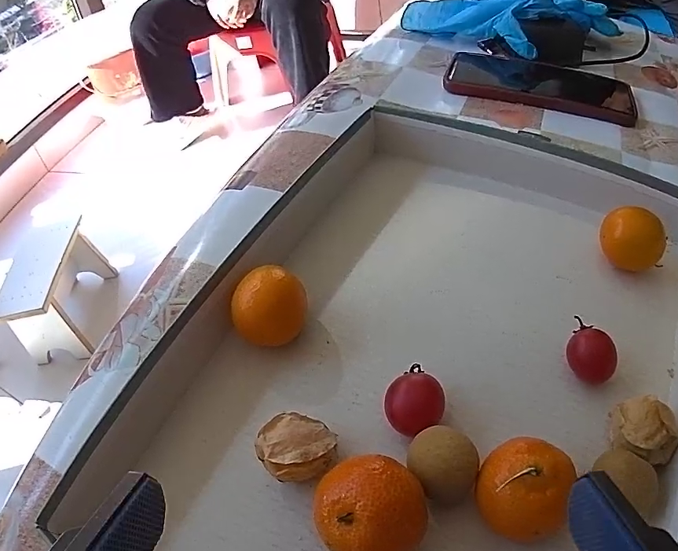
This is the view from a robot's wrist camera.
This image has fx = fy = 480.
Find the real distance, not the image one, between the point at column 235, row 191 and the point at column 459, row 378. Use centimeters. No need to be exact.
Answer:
approx. 18 cm
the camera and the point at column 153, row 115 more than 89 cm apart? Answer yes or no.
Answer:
yes
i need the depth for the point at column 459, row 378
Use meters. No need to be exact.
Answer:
approx. 0.19 m
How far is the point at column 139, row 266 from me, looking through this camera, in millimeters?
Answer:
approx. 1108 mm
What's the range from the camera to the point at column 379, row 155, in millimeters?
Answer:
approx. 309 mm
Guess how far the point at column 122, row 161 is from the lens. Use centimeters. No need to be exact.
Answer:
approx. 148 cm
